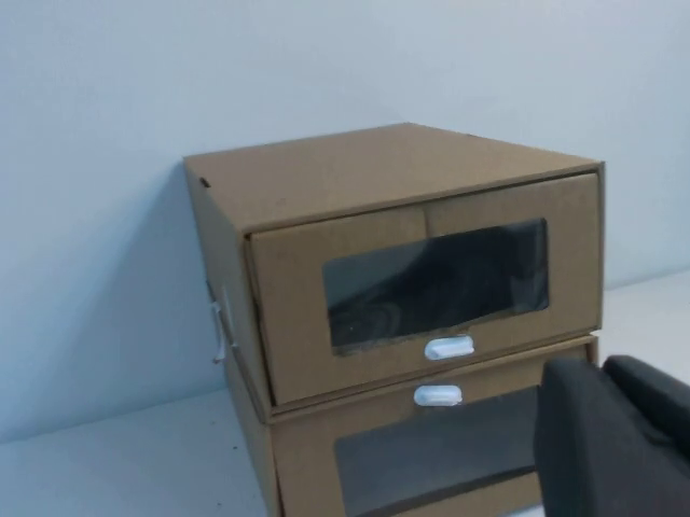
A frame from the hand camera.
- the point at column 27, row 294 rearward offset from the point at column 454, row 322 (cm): 17
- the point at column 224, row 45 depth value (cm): 64
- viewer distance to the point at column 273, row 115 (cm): 67
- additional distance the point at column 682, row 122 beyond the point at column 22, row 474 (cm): 21
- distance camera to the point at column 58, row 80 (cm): 60
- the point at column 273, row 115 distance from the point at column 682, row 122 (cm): 52
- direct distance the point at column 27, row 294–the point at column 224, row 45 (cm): 31
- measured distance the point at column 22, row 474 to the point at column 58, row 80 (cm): 37
